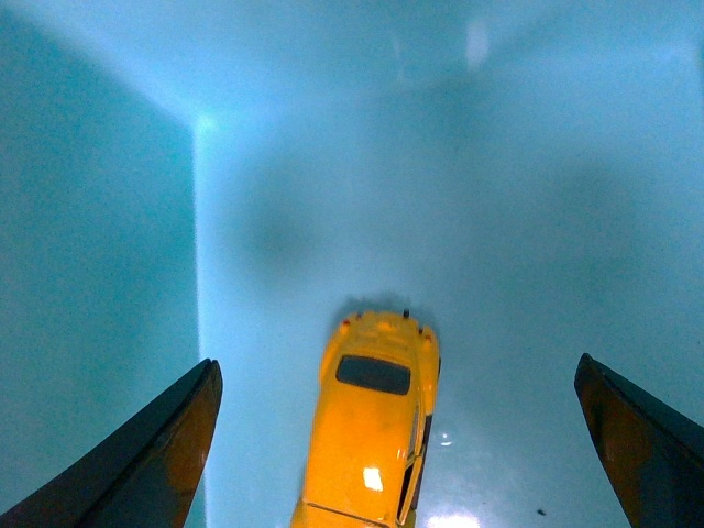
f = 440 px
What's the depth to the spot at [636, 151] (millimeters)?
That's 170 millimeters.
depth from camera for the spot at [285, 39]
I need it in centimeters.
Somewhere near 16.0 centimeters.
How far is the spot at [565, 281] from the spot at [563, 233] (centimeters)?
I'd say 1.9 centimeters.
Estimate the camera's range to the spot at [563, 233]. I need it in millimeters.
Around 174 millimeters.
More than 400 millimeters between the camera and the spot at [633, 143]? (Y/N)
N
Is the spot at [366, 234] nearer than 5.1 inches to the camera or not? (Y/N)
N
